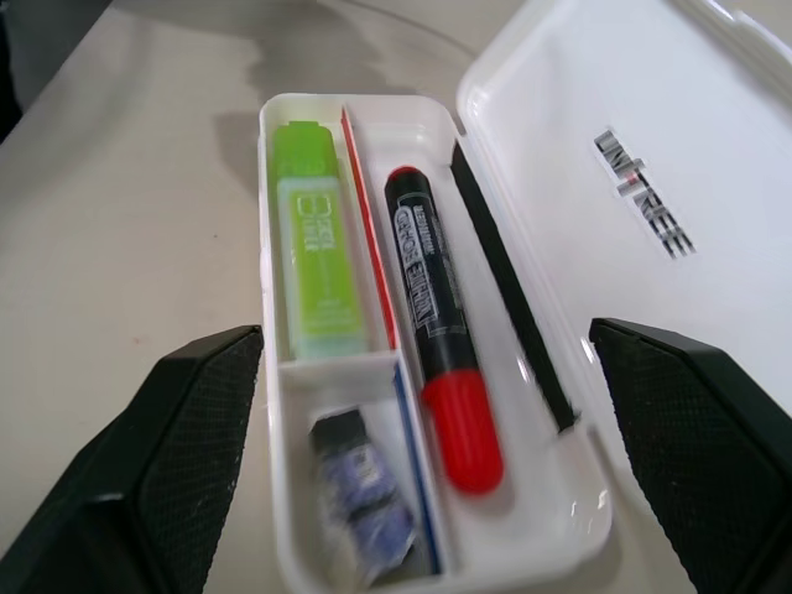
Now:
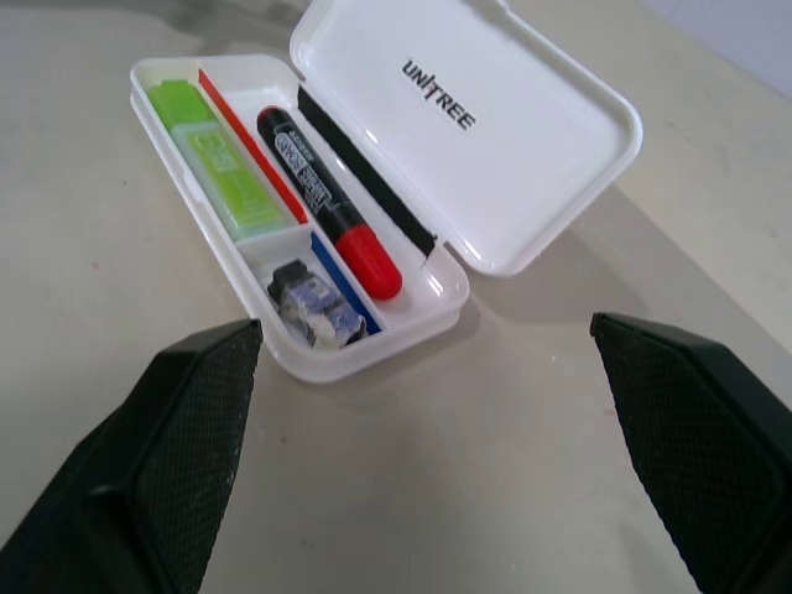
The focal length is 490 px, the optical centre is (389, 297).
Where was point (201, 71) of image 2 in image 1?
[343, 111]
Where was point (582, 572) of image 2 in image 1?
out of view
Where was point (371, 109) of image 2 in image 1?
[538, 191]
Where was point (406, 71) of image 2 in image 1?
[600, 145]
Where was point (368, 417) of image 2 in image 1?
out of view
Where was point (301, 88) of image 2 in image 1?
[457, 145]
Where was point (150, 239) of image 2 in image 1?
[212, 317]
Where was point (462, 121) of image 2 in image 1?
[670, 244]
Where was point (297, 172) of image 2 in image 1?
[407, 266]
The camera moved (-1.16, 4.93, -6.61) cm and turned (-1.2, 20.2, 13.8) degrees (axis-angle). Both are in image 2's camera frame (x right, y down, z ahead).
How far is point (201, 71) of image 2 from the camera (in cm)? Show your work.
Match in image 1: (343, 111)
Lens distortion: small
Without the rotation = (343, 111) rotated by (1.2, -20.2, -13.8) degrees = (102, 117)
Disparity in x = 102 - 201 = -99 px
Pixels from centre = 102 - 389 = -287 px
Depth = (focal length * move right - pixels from centre * move ahead) / disparity = (490 * (-1.16) - (-287) * (-6.61)) / (-99) = (-568.4 - 1897.07) / (-99) = -2465.47 / (-99) = 24.9 cm
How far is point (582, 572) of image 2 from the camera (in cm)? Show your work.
Match in image 1: out of view, so can't triangulate
Depth ~ 15.4 cm
